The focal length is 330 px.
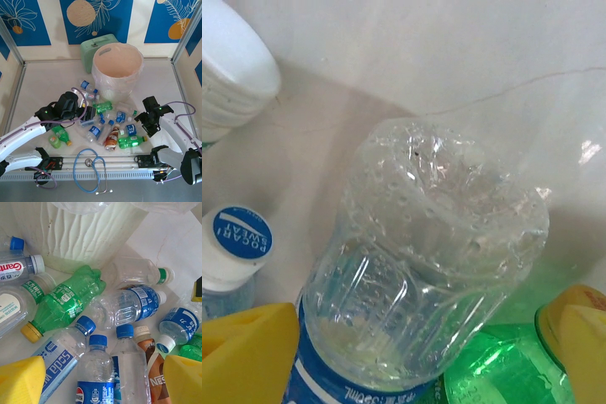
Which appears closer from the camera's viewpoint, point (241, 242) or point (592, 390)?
point (592, 390)

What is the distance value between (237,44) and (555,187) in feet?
0.395

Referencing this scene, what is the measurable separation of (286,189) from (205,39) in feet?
0.228

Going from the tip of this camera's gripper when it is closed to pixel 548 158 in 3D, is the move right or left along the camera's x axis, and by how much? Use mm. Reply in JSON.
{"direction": "right", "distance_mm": 46}

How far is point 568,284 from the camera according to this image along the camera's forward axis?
142mm

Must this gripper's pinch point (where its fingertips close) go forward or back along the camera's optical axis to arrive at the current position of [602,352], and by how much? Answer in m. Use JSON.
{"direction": "back", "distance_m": 0.023}

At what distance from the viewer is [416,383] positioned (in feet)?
0.368

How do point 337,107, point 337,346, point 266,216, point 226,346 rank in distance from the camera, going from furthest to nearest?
point 266,216, point 337,107, point 337,346, point 226,346

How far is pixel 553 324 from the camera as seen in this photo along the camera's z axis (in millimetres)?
111

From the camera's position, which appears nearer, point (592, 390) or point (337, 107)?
point (592, 390)

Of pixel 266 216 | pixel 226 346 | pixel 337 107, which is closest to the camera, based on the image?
pixel 226 346

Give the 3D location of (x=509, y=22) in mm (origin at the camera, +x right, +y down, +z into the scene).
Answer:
(33, -57, 101)

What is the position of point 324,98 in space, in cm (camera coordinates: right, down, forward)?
(-3.0, -4.0, 12.8)

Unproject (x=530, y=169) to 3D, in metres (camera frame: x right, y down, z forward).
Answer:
(0.048, -0.012, 0.122)

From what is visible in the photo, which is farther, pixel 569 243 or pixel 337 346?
pixel 569 243

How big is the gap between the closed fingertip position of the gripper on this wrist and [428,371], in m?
0.030

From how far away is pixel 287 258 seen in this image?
6.84 inches

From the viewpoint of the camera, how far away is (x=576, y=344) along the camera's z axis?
82mm

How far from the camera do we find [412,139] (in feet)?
0.399

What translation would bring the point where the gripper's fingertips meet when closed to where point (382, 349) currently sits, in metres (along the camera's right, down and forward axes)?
(-0.014, 0.013, 0.011)

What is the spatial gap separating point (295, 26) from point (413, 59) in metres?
0.043

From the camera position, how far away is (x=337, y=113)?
0.130 m

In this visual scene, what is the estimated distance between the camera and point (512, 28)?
102mm

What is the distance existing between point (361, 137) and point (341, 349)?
77 millimetres

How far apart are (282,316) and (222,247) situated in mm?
57

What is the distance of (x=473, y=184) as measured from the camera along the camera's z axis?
0.124m

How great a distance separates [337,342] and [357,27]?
10.5 centimetres
